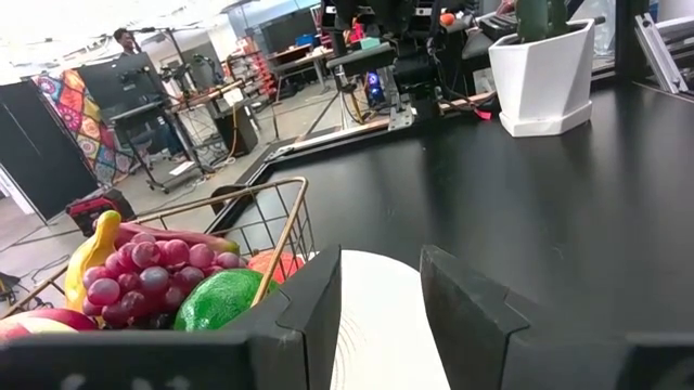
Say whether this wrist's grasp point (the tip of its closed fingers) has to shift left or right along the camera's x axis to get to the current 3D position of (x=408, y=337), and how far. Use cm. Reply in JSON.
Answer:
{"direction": "right", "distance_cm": 3.0}

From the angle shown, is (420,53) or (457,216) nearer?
(457,216)

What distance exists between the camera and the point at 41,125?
3.566 metres

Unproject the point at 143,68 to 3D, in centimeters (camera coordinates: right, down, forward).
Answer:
(-217.0, -136.2, 365.9)

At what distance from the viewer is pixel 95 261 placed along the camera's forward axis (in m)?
0.269

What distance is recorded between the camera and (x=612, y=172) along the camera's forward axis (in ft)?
1.035

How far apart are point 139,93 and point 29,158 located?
1.230 m

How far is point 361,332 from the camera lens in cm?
25.6

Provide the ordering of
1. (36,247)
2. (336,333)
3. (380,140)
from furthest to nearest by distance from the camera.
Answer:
1. (36,247)
2. (380,140)
3. (336,333)

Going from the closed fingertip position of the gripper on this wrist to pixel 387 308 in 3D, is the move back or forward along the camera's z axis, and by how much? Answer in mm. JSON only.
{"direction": "forward", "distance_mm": 157}

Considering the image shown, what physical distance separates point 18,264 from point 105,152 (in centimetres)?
152.6

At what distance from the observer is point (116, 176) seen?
3.946m

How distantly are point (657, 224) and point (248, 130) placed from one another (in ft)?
11.967

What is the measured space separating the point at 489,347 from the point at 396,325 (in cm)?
19.8

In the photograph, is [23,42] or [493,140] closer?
[493,140]

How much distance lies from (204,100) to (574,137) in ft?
12.804

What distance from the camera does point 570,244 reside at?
264 mm

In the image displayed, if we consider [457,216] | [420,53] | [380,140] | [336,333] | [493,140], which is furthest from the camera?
[420,53]

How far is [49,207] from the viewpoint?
357.5cm

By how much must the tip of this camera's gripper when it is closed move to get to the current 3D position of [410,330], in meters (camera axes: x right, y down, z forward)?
(0.032, 0.073, 0.134)

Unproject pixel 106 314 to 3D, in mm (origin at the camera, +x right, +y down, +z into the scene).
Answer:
(-161, 77, 231)

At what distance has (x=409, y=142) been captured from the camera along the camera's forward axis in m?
0.508

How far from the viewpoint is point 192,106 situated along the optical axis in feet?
12.194

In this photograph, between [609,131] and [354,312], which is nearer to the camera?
[354,312]

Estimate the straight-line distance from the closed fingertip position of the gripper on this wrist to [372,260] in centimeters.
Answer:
21.1

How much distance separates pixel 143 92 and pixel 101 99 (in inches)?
15.30

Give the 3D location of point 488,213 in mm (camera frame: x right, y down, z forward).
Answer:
(127, 15, 323)
